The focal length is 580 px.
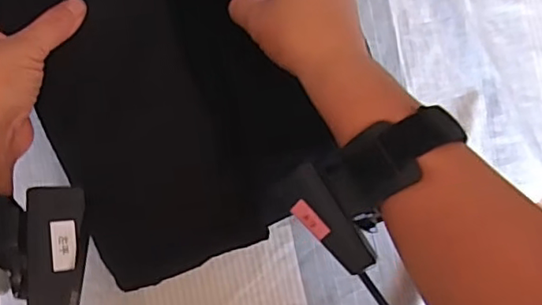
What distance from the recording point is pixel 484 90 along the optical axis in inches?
19.23

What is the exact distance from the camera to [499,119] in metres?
0.485

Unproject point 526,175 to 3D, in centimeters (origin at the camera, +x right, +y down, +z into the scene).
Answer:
(18.8, 1.7, 48.7)

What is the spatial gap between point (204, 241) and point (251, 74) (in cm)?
11.4

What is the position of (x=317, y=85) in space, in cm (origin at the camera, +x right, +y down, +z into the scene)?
(2.3, -3.7, 33.4)

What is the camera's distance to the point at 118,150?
375 mm

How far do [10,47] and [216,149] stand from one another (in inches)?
5.78

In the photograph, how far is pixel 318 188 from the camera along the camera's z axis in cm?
34.4

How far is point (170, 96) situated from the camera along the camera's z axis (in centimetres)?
38.1

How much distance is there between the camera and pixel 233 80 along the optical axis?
1.260 ft

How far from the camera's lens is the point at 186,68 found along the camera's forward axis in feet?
1.253

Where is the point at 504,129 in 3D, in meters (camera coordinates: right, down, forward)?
(0.172, -0.018, 0.484)

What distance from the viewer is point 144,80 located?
0.377 meters

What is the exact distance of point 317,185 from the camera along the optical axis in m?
0.344
